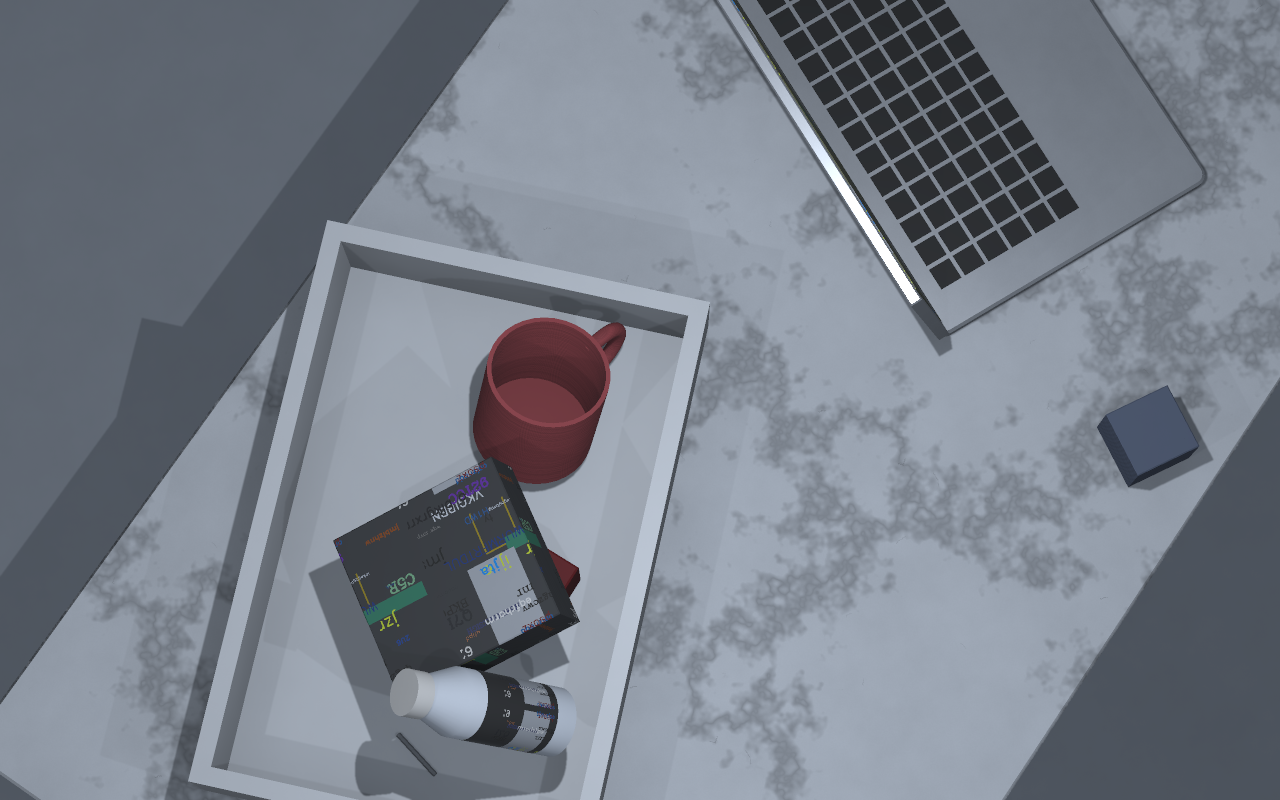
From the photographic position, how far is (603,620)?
2128 mm

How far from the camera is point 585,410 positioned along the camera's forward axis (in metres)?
2.146

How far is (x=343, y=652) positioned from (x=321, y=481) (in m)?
0.117

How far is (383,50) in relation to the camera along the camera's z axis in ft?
10.074

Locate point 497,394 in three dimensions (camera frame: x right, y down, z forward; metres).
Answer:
(-0.092, -0.004, 2.055)

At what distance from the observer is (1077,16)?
2201 millimetres

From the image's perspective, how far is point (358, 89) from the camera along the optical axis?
306.3 centimetres

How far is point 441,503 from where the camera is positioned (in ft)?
6.682

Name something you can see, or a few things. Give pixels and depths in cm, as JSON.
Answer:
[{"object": "box", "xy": [457, 575], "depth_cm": 202.4}, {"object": "block", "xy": [1147, 436], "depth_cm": 210.8}]

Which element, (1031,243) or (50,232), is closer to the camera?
(1031,243)

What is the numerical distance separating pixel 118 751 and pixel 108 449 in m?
0.912

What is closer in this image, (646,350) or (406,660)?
(406,660)

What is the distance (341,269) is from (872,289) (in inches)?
14.26

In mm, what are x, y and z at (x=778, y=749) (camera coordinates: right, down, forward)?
(92, 233, 2114)

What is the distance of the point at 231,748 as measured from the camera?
210.8cm

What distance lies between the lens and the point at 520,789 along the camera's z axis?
2106mm

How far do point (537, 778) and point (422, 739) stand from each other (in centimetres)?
8.1

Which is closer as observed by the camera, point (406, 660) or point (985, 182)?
point (406, 660)
